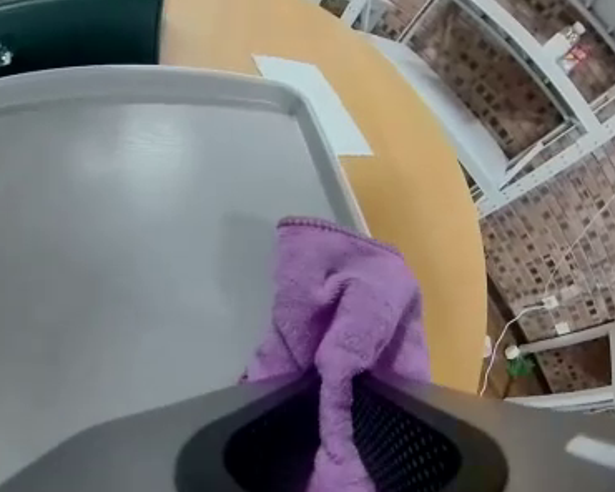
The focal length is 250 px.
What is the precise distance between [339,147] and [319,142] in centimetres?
5.2

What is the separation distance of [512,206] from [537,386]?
4.140ft

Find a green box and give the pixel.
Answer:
(24, 27)

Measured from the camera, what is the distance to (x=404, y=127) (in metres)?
0.307

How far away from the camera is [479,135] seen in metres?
0.961

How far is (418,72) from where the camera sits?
963mm

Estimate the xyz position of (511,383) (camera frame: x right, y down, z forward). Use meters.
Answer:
(1.168, 0.802, 1.072)

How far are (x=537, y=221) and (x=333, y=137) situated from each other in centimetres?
148.4

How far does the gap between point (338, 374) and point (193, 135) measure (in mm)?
162

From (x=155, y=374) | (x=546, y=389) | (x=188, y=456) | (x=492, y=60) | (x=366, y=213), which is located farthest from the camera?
(x=546, y=389)

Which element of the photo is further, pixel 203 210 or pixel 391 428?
pixel 203 210

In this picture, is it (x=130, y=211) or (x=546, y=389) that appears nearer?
(x=130, y=211)

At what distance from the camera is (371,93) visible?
12.21 inches

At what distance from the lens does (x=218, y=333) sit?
11.2cm

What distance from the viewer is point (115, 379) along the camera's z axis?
86mm

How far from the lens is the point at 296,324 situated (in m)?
0.104

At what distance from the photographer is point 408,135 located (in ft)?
0.987

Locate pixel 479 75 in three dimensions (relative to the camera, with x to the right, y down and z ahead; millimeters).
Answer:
(888, -913, 999)
